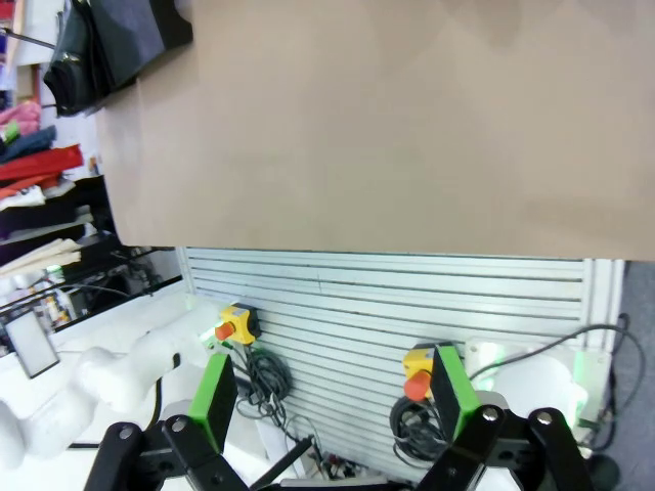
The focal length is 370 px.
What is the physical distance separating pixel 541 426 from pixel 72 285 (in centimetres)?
338.1

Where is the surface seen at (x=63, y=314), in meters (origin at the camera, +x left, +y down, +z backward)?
(2.371, 0.563, -2.728)

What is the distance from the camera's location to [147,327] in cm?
107.4

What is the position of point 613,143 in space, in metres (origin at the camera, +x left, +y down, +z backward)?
(-0.265, -0.100, -0.262)

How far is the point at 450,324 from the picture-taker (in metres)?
0.58

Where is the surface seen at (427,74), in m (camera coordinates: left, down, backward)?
(-0.104, -0.186, -0.350)

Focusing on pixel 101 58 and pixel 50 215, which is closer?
pixel 101 58

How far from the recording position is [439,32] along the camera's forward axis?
1.067 ft

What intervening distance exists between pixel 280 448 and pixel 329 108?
0.98 metres

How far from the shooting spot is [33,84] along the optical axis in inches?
165.67

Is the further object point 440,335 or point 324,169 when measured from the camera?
point 440,335

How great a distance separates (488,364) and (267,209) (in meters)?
0.43

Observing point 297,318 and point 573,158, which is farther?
point 297,318

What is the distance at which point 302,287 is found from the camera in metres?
0.76

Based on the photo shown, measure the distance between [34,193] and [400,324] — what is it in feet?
5.83

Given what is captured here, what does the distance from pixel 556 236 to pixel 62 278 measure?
10.072ft

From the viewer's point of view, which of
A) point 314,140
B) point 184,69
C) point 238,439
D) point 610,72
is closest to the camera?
point 610,72

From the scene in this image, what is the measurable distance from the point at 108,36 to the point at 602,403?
1.08 meters

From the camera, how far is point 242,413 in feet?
3.49

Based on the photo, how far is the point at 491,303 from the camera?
0.53m

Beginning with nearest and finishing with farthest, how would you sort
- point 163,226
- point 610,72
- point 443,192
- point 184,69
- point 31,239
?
point 610,72 < point 443,192 < point 184,69 < point 163,226 < point 31,239

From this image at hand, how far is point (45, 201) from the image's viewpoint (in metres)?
1.48

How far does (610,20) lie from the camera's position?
8.63 inches
